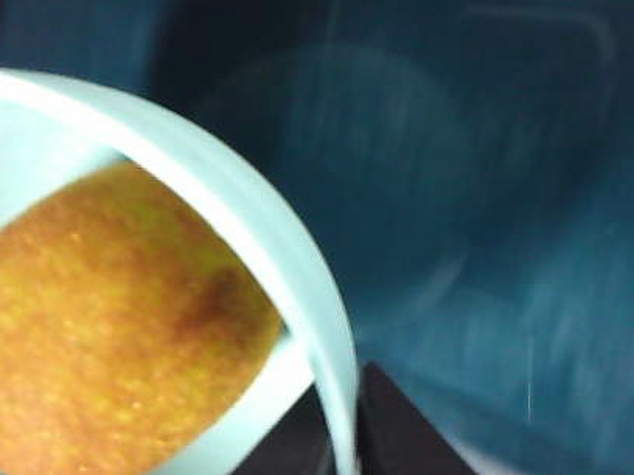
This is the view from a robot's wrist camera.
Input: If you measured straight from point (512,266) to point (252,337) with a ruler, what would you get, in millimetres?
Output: 88 millimetres
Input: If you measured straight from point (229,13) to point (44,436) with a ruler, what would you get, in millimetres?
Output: 119 millimetres
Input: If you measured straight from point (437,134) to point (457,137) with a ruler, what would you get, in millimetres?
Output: 5 millimetres
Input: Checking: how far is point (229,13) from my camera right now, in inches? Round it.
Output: 7 inches
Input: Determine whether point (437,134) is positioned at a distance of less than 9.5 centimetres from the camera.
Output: no
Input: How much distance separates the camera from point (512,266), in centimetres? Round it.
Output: 18 centimetres
